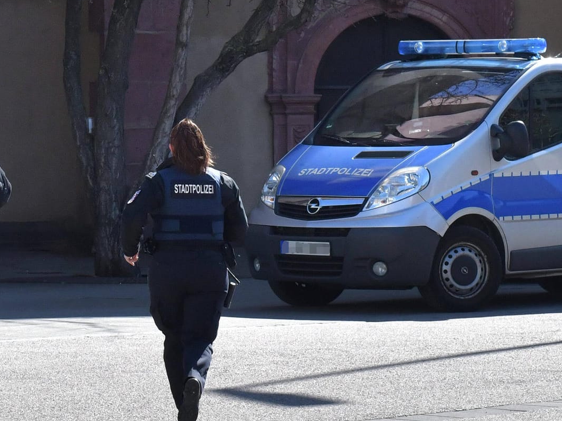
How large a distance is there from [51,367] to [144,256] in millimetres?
17717

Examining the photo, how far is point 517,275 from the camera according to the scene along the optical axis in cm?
2427

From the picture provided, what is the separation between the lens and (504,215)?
77.7 feet

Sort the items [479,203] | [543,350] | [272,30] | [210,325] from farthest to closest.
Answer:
1. [272,30]
2. [479,203]
3. [543,350]
4. [210,325]

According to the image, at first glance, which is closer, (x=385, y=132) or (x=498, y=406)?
(x=498, y=406)

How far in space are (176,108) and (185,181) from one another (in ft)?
53.2

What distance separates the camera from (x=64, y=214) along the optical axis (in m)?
38.9

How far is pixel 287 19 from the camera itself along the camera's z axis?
98.6 feet

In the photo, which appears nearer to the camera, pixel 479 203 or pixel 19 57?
pixel 479 203

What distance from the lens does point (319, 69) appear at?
39.0 metres

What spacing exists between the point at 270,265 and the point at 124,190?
8013mm

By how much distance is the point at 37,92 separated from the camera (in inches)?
1525

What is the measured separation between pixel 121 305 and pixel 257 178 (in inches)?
533

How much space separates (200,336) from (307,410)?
0.83 m

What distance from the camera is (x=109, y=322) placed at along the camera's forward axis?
73.2 feet

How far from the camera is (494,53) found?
2549 cm

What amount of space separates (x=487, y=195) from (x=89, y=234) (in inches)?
604

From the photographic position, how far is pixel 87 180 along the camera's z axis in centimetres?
3082

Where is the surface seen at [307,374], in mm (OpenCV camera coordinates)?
(151, 954, 16857)

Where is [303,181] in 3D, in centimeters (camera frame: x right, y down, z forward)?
(18, -23, 2323)

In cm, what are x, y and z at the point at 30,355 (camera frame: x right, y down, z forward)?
(-157, 91, 1821)

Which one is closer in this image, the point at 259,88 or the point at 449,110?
the point at 449,110

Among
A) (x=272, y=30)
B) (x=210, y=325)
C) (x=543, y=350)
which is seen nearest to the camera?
(x=210, y=325)
